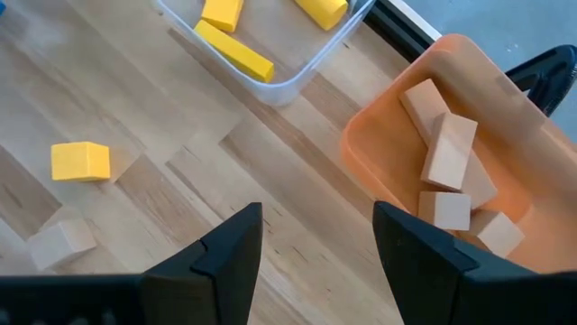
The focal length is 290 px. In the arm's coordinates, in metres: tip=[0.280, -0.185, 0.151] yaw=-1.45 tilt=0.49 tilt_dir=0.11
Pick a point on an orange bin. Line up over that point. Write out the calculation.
Orange bin: pixel (383, 143)
Going straight down, the gripper lands at: (305, 206)
Offset right in the image ≈ 0.075 m
Offset up in the image ≈ 0.059 m
Image right, in the arm's axes = (cos(yaw), sin(yaw)) = (cos(-1.45), sin(-1.45)) = (0.121, -0.993)
Image up, in the arm's axes = (-sin(yaw), cos(yaw)) = (0.993, 0.121)
Move = offset right × image right + offset up × image up = 0.075 × (0.121, -0.993) + 0.059 × (0.993, 0.121) = (0.068, -0.067) m
Goal = tip + move = (0.280, -0.185) + (0.068, -0.067) = (0.348, -0.252) m
Length of the move = √(0.068² + (-0.067)²) = 0.095 m
Lined up before moving (within 0.02 m)? 0.095 ≥ 0.02, so no
